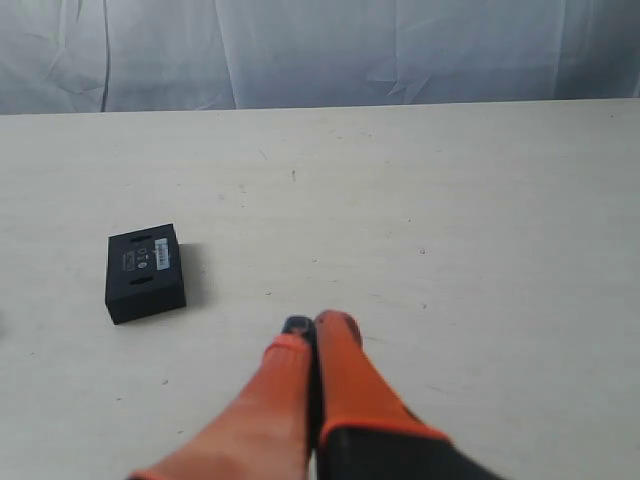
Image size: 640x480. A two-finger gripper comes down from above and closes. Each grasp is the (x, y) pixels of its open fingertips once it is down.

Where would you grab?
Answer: [[98, 288], [195, 265]]

